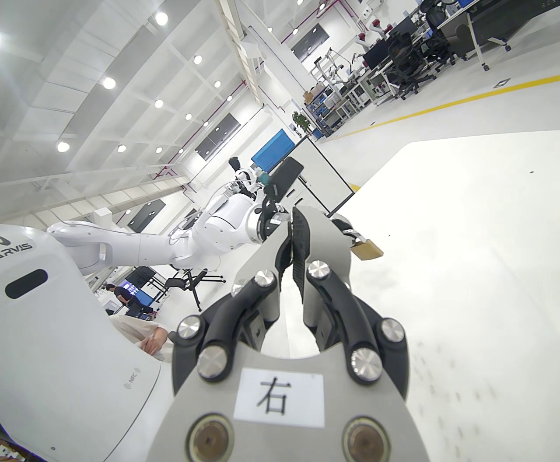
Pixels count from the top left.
point <176, 102> distance from viewpoint (metres) = 4.8
the padlock located at <368, 249> camera range (metres) = 0.3
3D distance between point <124, 173> and the padlock located at <368, 249> (metres) = 6.4
point <103, 191> z distance from camera (metres) = 4.9
lens-to-point <194, 17> distance (metres) = 3.4
point <156, 148> depth value (metres) = 5.5
point-to-point distance point <176, 102>–point <490, 210> (metres) = 6.0
point <124, 173> z distance from camera (metres) = 5.0
